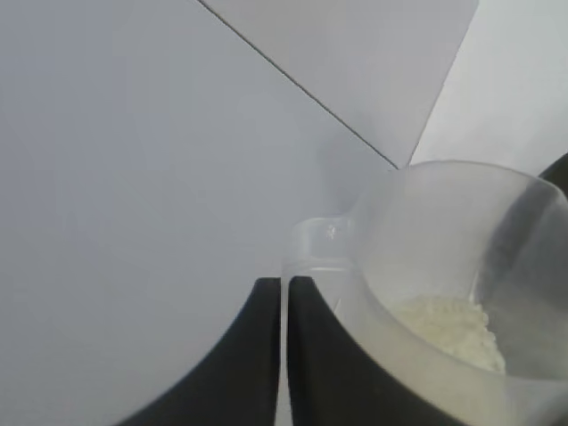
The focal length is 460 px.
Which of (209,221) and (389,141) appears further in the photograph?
(389,141)

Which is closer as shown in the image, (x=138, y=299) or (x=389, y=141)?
(x=138, y=299)

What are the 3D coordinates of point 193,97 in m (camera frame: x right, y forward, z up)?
(-0.078, 0.398, 0.099)

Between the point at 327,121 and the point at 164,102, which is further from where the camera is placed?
the point at 327,121

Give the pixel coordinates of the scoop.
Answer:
(444,258)

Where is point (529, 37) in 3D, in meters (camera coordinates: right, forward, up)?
(0.245, 0.462, 0.175)

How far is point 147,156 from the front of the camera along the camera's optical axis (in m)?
0.38

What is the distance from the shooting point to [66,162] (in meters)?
0.35

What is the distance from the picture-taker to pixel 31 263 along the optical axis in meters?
0.33

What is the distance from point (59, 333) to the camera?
1.137 feet

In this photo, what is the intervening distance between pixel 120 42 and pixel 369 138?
0.896 feet

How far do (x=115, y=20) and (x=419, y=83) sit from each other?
1.157ft

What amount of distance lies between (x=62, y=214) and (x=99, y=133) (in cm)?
6.7

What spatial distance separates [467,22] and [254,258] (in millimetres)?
426

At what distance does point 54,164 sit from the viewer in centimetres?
34.3

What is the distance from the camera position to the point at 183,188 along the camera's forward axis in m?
0.40

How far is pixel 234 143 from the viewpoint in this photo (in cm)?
42.2

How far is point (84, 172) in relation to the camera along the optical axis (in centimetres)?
35.4
